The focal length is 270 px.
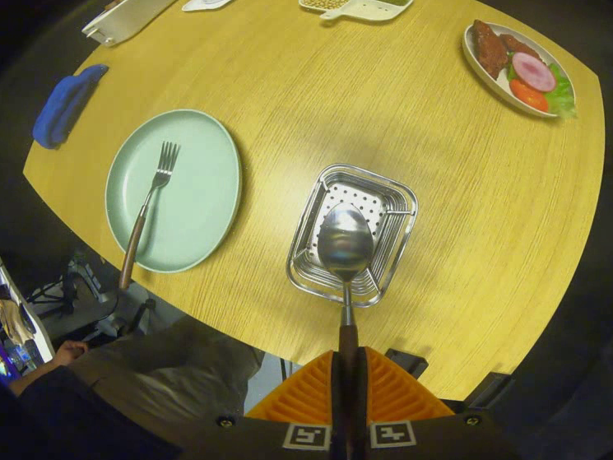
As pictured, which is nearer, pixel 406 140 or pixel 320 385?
pixel 320 385

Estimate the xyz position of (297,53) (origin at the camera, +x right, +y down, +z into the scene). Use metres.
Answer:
(-0.023, -0.271, 0.288)

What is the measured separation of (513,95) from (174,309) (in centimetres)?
168.0

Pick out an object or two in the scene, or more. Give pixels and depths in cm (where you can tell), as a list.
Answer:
- fork [161, 178]: 30.7 cm
- pale green plate [197, 176]: 30.1 cm
- white box [132, 10]
- divided dish [355, 0]
- square wire cutlery holder [397, 211]
- blue cloth [64, 104]

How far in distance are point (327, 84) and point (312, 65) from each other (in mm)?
44

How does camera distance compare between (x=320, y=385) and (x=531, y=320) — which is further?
(x=531, y=320)

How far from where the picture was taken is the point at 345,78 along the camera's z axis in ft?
0.925

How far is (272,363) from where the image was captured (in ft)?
3.524

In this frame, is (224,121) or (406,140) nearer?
(406,140)

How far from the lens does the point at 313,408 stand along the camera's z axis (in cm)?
8.0

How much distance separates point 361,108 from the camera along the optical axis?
281mm

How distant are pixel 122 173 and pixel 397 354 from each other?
44.9 centimetres

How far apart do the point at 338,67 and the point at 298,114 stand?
0.307ft

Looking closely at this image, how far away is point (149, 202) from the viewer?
1.033 feet

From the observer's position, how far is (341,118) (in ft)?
0.934

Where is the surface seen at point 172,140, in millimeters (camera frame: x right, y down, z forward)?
(-177, -134, 302)

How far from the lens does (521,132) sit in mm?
249

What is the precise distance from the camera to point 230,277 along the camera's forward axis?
0.311m
